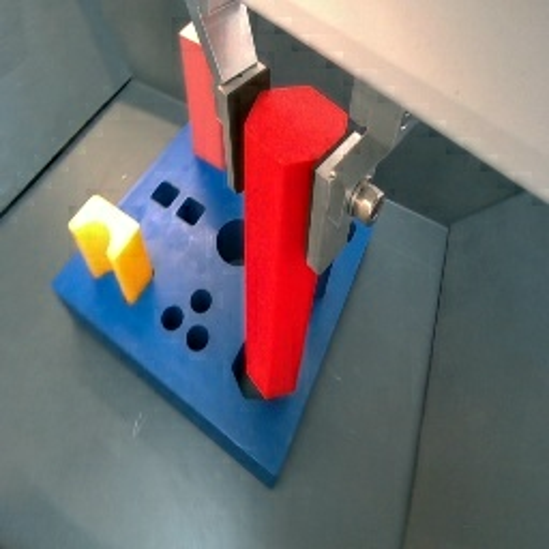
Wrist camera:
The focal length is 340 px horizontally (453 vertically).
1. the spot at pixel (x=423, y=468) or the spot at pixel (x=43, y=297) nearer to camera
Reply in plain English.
The spot at pixel (x=423, y=468) is nearer the lens.
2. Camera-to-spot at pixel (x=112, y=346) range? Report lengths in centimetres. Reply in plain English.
28.8 centimeters, roughly.
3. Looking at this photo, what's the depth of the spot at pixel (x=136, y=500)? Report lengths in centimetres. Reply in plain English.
About 26.9 centimeters.
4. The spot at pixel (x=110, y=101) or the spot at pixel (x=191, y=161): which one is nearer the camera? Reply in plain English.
The spot at pixel (x=191, y=161) is nearer.
